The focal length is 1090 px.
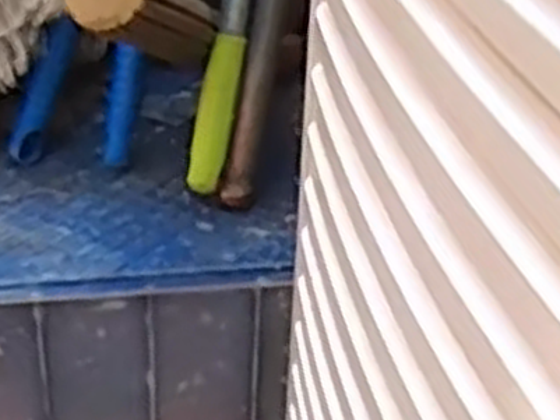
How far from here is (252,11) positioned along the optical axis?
0.84 metres

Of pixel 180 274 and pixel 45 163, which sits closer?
pixel 180 274

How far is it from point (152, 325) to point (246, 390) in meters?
0.10

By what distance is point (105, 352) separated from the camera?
801 millimetres

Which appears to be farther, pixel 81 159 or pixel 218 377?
pixel 81 159

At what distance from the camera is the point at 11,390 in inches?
31.80

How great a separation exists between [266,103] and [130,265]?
16.8 centimetres

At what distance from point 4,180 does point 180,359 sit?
0.716 ft

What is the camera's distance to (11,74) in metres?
0.85

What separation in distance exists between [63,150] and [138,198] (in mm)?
110

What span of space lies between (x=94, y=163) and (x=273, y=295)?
22.1 centimetres

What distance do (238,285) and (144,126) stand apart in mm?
243

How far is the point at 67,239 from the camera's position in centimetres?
81.2

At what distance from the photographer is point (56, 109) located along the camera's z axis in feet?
3.15

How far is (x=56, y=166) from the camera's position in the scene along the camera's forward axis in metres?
0.91

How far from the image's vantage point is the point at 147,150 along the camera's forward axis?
940 mm

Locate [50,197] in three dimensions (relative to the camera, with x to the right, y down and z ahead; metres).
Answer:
(-0.185, -0.010, 0.874)

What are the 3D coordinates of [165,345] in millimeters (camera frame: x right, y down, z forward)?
(-85, 101, 807)

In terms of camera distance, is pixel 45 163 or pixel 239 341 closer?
pixel 239 341

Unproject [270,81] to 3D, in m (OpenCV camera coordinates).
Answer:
(-0.008, -0.098, 0.845)

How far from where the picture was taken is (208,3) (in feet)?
2.72
